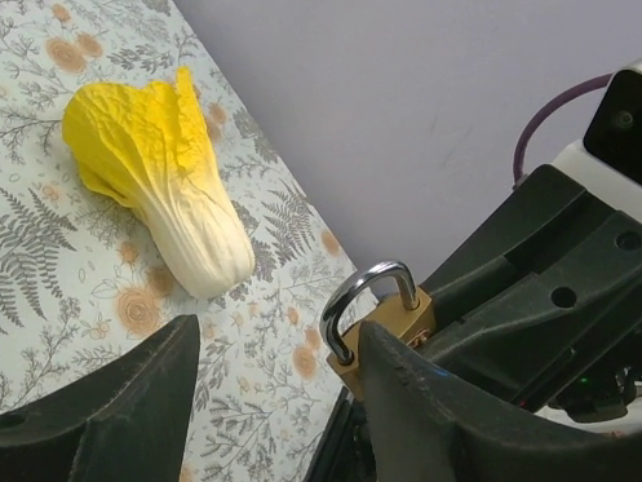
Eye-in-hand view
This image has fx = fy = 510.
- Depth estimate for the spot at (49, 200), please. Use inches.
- Roughly 16 in.
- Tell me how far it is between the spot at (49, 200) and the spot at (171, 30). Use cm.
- Around 35 cm, point to point.
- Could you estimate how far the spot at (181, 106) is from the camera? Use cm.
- Estimated at 42 cm.
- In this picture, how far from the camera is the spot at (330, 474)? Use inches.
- About 20 in.
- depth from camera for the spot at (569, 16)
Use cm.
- Estimated at 59 cm.
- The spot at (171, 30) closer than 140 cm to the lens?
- yep
